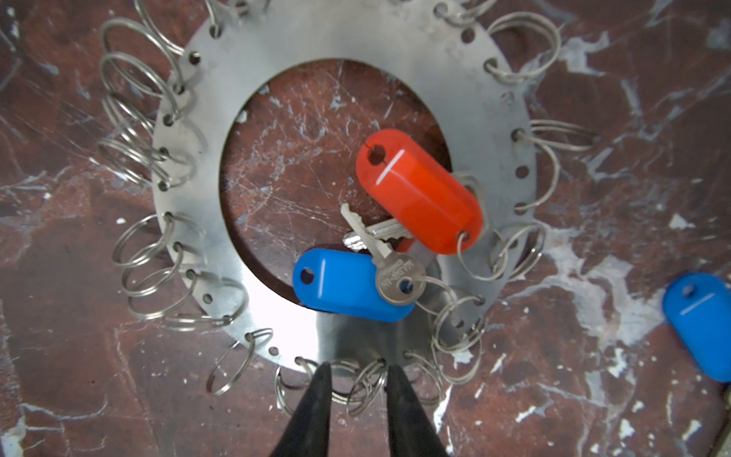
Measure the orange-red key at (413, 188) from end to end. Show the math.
Physical size ~ 4.9 cm
Endpoints: (365, 143), (473, 243)
Size in pixels = sqrt((473 - 365)**2 + (243 - 143)**2) = 147 px
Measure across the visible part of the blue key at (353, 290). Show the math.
Physical size ~ 2.3 cm
Endpoints: (349, 315), (360, 254)
Size in pixels = sqrt((360 - 349)**2 + (315 - 254)**2) = 62 px
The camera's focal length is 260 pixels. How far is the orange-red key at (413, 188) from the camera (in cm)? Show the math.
Depth = focal length * physical size / size in pixels = 260 * 4.9 / 147 = 8.7 cm
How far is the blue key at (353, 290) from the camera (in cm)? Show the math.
Depth = focal length * physical size / size in pixels = 260 * 2.3 / 62 = 9.6 cm
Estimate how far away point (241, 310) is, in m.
0.11
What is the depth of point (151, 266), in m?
0.11
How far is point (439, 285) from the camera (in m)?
0.10
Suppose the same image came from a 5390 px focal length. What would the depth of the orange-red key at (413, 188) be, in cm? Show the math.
Depth = focal length * physical size / size in pixels = 5390 * 4.9 / 147 = 179.7 cm
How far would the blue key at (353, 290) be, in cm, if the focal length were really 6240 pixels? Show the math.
Depth = focal length * physical size / size in pixels = 6240 * 2.3 / 62 = 231.5 cm
